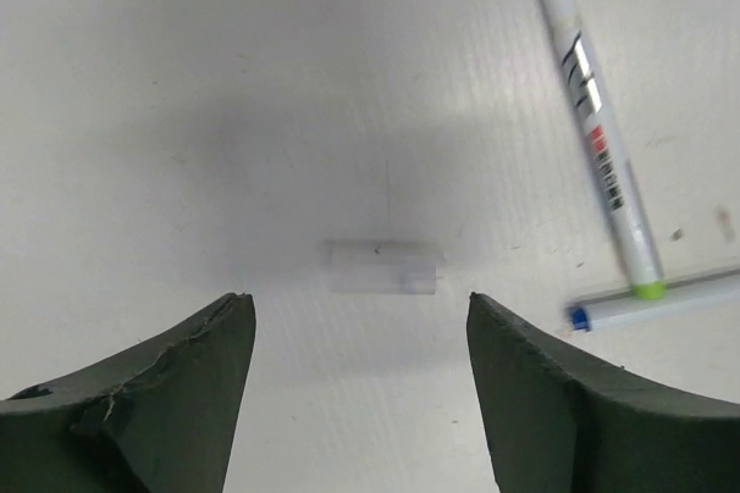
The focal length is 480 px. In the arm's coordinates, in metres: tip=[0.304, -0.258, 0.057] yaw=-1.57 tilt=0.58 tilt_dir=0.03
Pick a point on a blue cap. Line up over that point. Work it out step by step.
Blue cap: pixel (579, 317)
Where the gripper would land: (362, 263)
Offset right in the picture ≈ 0.083 m
Offset up in the picture ≈ -0.019 m
Picture right, in the arm's axes = (cos(yaw), sin(yaw)) = (cos(-1.57), sin(-1.57)) = (0.001, -1.000)
Picture up, in the arm's axes = (-sin(yaw), cos(yaw)) = (1.000, 0.001)
Move = offset right · picture right + offset up · picture up = 0.083 · (0.001, -1.000) + (-0.019) · (1.000, 0.001) = (-0.019, -0.083) m
New position = tip + move = (0.304, -0.258) + (-0.019, -0.083) = (0.285, -0.341) m
Length of the move = √((-0.019)² + (-0.083)²) = 0.085 m
Lined up before moving (within 0.02 m)? 0.085 ≥ 0.02, so no
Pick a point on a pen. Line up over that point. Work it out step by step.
Pen: pixel (573, 46)
Where the gripper would land: (362, 263)
Offset right in the picture ≈ 0.066 m
Offset up in the picture ≈ 0.077 m
Picture right, in the arm's axes = (cos(yaw), sin(yaw)) = (cos(-1.57), sin(-1.57)) = (0.001, -1.000)
Picture up, in the arm's axes = (-sin(yaw), cos(yaw)) = (1.000, 0.001)
Move = offset right · picture right + offset up · picture up = 0.066 · (0.001, -1.000) + 0.077 · (1.000, 0.001) = (0.077, -0.066) m
New position = tip + move = (0.304, -0.258) + (0.077, -0.066) = (0.381, -0.324) m
Length of the move = √(0.077² + (-0.066)²) = 0.101 m
Lined up before moving (within 0.02 m)? 0.101 ≥ 0.02, so no
